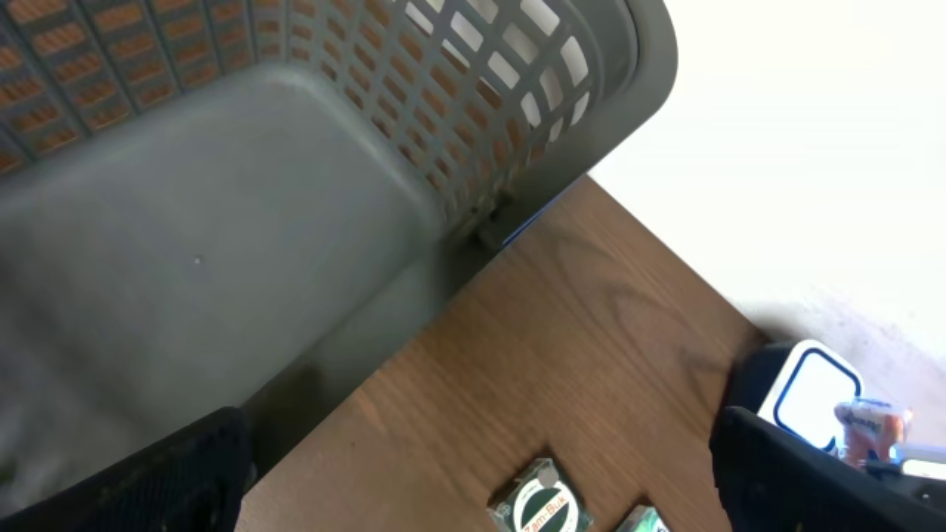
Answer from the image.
(1) Along the approach vector, what's the offset from the TCP to the grey basket at (284, 157)?
A. 0.57 metres B. 0.32 metres C. 0.18 metres D. 0.10 metres
Solution: B.
(2) side-to-side offset of the grey basket at (284, 157) from fingertips
A. right 0.16 metres B. left 0.16 metres
Solution: B.
